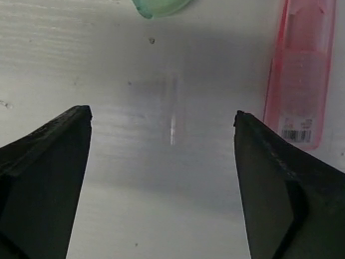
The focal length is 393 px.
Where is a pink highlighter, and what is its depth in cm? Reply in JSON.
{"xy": [302, 57], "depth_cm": 16.8}
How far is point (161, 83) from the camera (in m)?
0.181
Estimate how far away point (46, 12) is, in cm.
17.0
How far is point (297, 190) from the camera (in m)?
0.074
